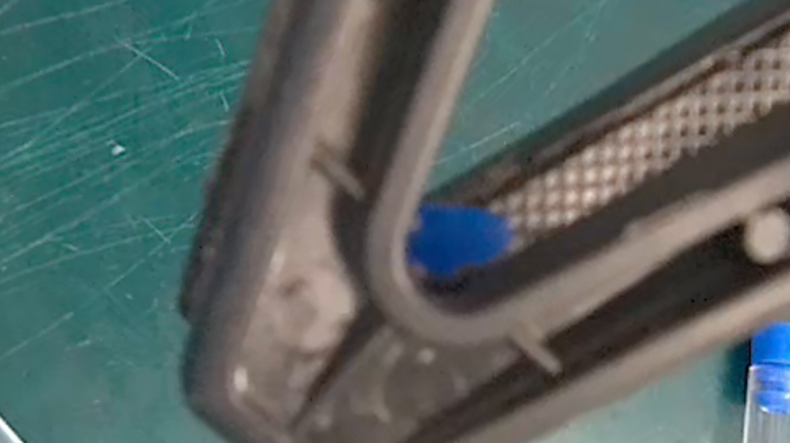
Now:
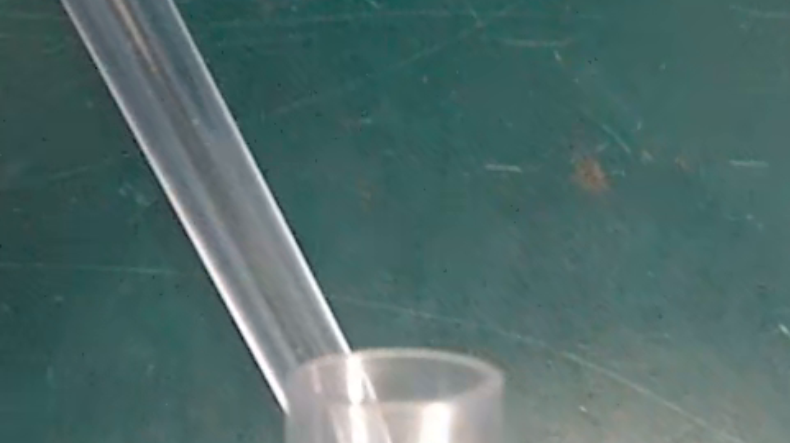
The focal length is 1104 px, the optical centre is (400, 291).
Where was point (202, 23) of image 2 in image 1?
out of view
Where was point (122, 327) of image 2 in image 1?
out of view
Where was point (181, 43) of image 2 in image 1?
out of view
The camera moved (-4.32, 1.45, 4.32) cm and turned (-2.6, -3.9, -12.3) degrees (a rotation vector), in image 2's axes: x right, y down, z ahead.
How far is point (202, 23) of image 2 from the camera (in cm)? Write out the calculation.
In image 1: out of view, so can't triangulate
Depth by eye ≈ 17.8 cm
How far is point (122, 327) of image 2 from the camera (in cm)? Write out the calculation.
In image 1: out of view, so can't triangulate
Depth by eye ≈ 17.8 cm
